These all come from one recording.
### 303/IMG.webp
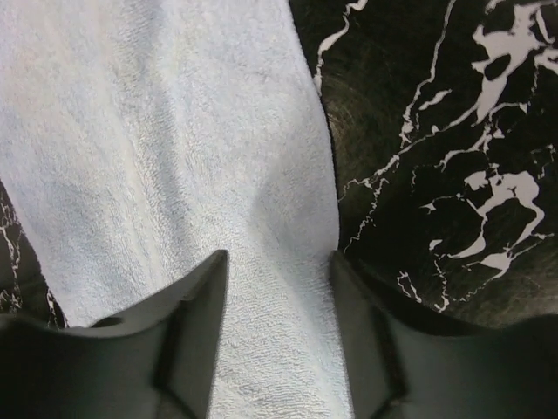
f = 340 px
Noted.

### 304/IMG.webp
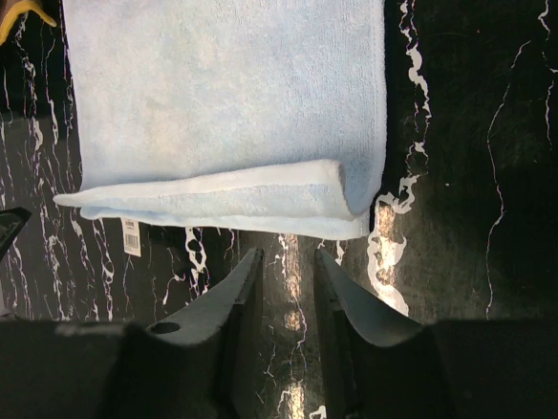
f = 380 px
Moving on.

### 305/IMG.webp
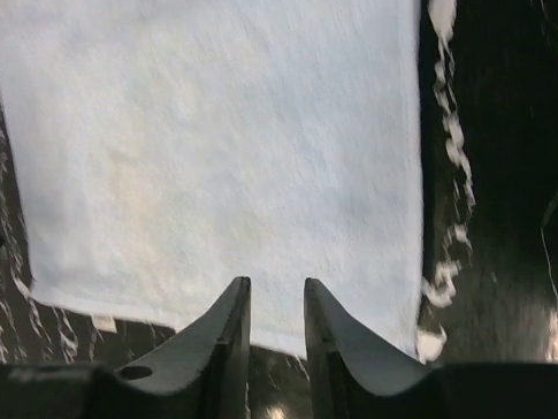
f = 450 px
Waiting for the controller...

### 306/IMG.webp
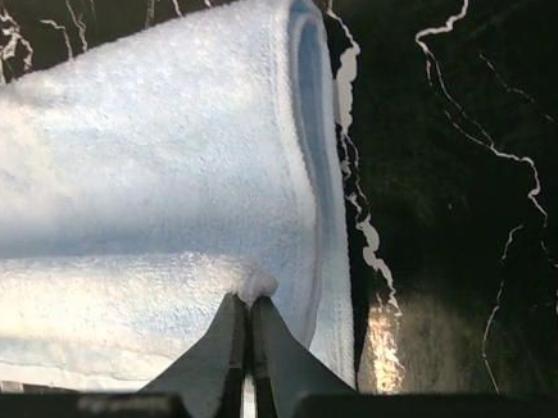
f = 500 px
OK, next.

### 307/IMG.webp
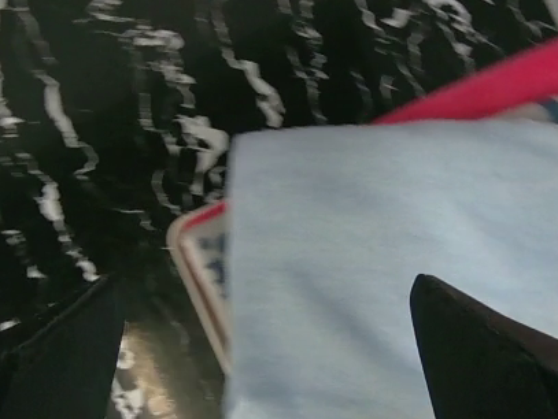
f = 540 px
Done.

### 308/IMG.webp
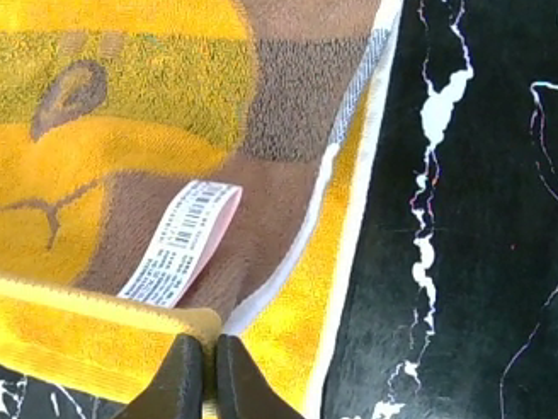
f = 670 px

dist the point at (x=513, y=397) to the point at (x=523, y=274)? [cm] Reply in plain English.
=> 4.5 cm
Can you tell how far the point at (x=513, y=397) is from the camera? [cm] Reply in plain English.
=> Its depth is about 24.8 cm.
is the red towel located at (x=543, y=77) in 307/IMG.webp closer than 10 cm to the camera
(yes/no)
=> No.
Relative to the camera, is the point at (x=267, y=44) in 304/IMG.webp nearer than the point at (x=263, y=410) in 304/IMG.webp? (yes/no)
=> Yes.
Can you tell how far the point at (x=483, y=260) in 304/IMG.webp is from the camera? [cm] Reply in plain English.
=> About 18.1 cm.
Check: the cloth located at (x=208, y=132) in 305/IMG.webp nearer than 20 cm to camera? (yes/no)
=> No.
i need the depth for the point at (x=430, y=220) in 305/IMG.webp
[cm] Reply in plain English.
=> 21.0 cm.
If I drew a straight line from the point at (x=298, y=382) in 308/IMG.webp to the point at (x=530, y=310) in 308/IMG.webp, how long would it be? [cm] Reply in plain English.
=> About 9.1 cm.
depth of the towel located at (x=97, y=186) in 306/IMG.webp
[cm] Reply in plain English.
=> Estimated at 23.4 cm.
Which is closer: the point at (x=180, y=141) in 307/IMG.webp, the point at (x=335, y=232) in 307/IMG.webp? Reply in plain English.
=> That's the point at (x=335, y=232) in 307/IMG.webp.
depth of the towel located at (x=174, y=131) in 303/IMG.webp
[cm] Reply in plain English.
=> Estimated at 18.8 cm.
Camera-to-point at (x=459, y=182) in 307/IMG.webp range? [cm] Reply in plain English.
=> It's roughly 28.6 cm from the lens.
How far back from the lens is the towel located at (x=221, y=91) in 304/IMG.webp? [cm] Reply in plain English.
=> 27.1 cm or so.
